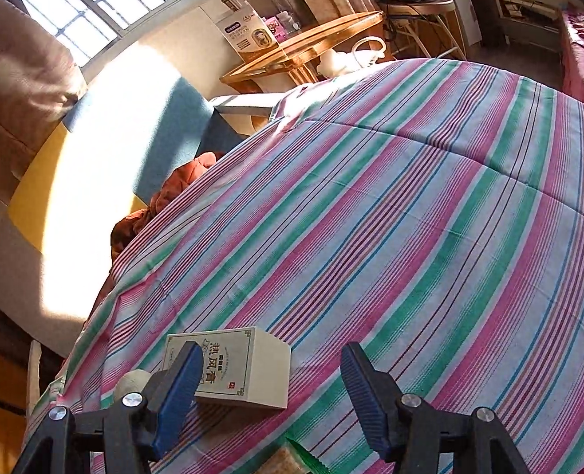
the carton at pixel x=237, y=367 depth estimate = 6.2 inches
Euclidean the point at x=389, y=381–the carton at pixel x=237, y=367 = 4.3 inches
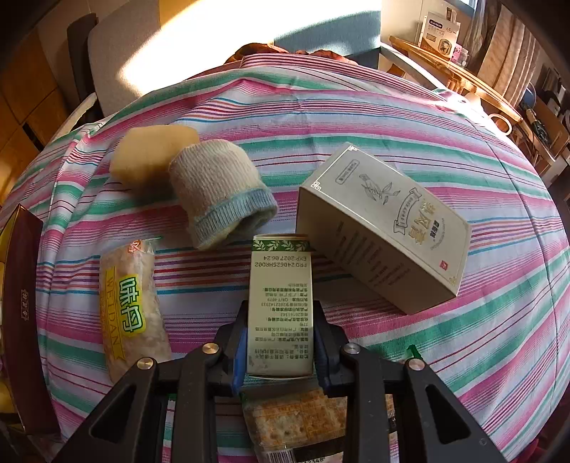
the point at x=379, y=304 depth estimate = 5.0 inches
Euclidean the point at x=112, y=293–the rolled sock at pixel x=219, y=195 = 3.6 inches
